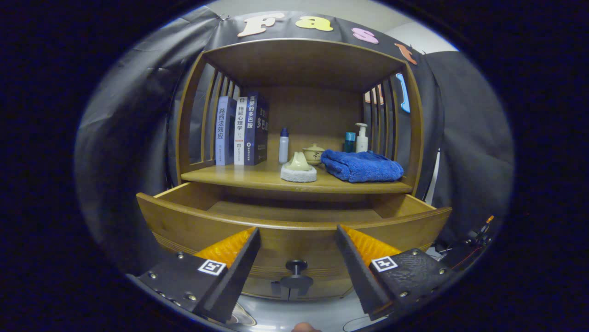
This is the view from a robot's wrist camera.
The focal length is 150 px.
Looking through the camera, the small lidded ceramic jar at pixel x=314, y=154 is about 47.7 centimeters away.
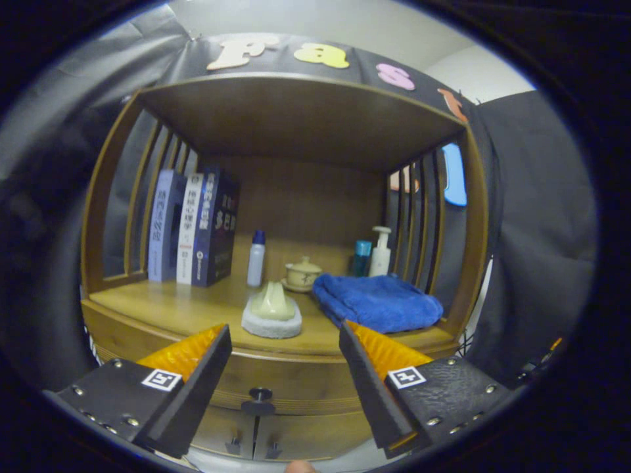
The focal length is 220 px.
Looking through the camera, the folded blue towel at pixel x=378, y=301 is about 25.5 centimeters away.
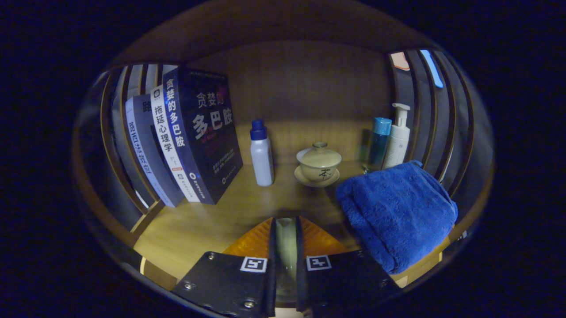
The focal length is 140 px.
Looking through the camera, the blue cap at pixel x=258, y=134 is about 22.4 centimeters away.
